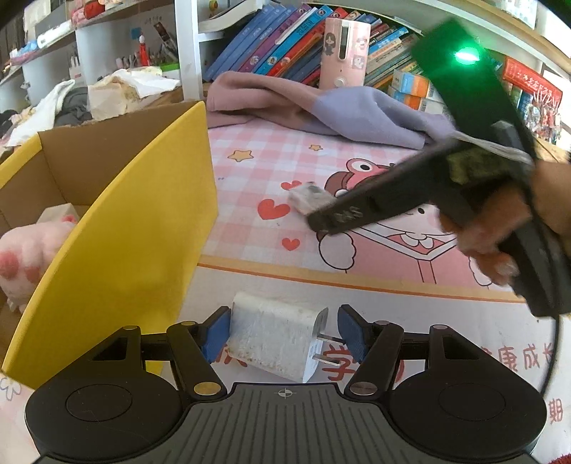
Input: Depth ordering question: the spot at (227, 314) in front of the yellow box at pixel (117, 250) relative to the camera?
[A] No
[B] Yes
Output: A
Input: Is the spot at (126, 200) at a shallower depth than the spot at (168, 273)?
[A] Yes
[B] No
Output: A
Input: Is the distance from the camera to the spot at (74, 357) greater than the distance to the white charger at pixel (276, 339)?
[A] Yes
[B] No
Output: B
Input: How far do you reckon the white charger at pixel (276, 339) is from the yellow box at pixel (117, 250)?
[A] 9 cm
[B] 15 cm
[C] 3 cm
[D] 5 cm
Output: A
Input: Roughly how far is the spot at (228, 119) from the spot at (168, 273) in the actual scene?
[A] 18 cm
[B] 35 cm
Output: B
Input: distance from the spot at (431, 96) to the spot at (227, 314)?
[A] 26 cm
[B] 52 cm
[C] 37 cm
[D] 18 cm
Output: B
Input: How far away from the viewer does the spot at (431, 96) sit?
[A] 28 cm
[B] 14 cm
[C] 40 cm
[D] 20 cm
Output: C
Input: The spot at (228, 119) closer than the spot at (284, 237)?
[A] No
[B] Yes
Output: A
